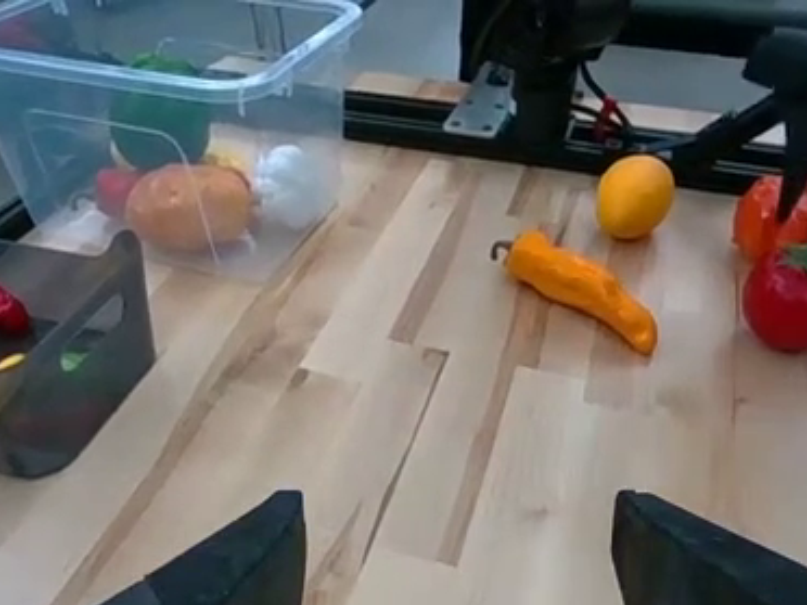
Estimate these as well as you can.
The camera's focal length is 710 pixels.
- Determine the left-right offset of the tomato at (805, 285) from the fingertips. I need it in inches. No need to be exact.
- Right: 9in
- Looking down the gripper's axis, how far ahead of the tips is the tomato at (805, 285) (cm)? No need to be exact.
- 32cm
